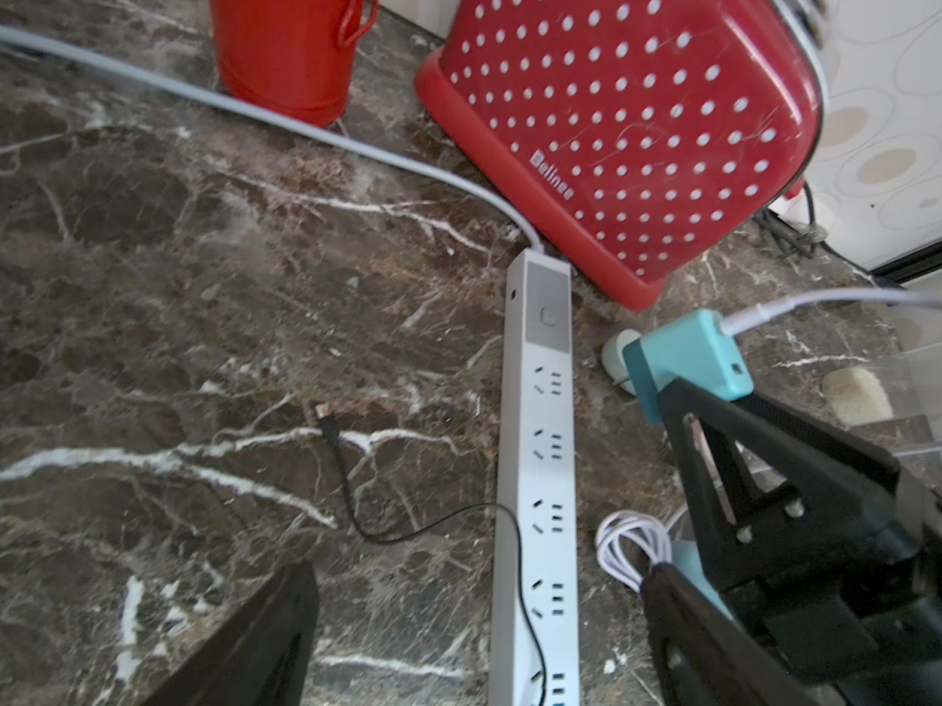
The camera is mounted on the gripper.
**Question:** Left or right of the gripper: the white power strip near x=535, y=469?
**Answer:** Looks like right.

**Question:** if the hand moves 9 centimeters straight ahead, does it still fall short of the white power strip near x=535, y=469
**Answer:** yes

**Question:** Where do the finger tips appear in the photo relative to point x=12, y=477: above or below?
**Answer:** In the photo, the finger tips are below point x=12, y=477.

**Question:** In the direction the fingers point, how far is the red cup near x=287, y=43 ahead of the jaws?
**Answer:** 241 millimeters along the approach axis.

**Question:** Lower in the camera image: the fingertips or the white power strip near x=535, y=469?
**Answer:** The fingertips are lower in the camera image.

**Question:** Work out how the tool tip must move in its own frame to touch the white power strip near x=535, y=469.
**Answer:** The gripper should go 38 millimeters to the right, 87 millimeters down and 136 millimeters forward.

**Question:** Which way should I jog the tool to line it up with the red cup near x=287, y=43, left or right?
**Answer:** Easy: left.

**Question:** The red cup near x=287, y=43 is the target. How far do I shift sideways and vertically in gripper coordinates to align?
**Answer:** To center the red cup near x=287, y=43 on the tool axis, the gripper moves 116 millimeters to the left and 139 millimeters up.

